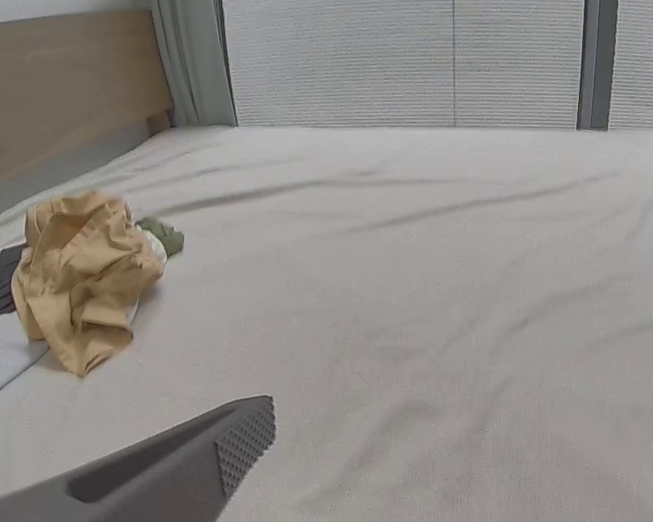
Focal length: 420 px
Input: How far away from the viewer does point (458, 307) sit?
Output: about 20.6 inches
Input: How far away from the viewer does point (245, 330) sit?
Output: about 22.2 inches
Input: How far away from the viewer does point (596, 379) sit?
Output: about 14.5 inches
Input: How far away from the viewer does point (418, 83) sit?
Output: about 55.2 inches
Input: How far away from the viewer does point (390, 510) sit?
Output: about 12.7 inches
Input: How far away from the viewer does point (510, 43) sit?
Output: about 48.2 inches
